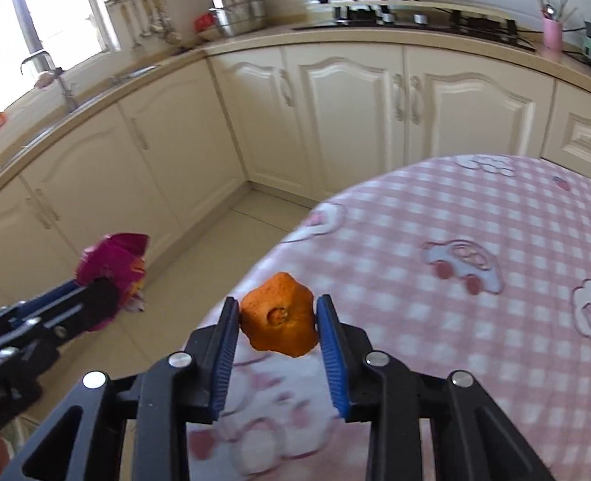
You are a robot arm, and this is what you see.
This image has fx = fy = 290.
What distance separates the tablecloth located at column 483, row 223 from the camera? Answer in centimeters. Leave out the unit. 20.8
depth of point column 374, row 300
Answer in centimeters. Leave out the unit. 18.5
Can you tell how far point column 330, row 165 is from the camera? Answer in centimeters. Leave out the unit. 104.3
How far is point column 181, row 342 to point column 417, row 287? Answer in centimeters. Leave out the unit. 96.7
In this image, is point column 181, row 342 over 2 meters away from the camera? no
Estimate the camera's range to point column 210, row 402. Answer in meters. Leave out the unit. 0.065
